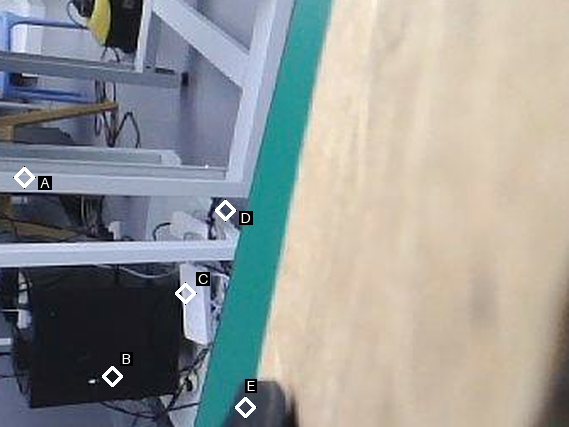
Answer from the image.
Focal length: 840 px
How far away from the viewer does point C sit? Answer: 2.84 m.
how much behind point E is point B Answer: 2.82 m.
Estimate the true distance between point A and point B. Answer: 0.90 m.
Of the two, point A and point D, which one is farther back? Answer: Point D.
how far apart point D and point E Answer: 2.85 m.
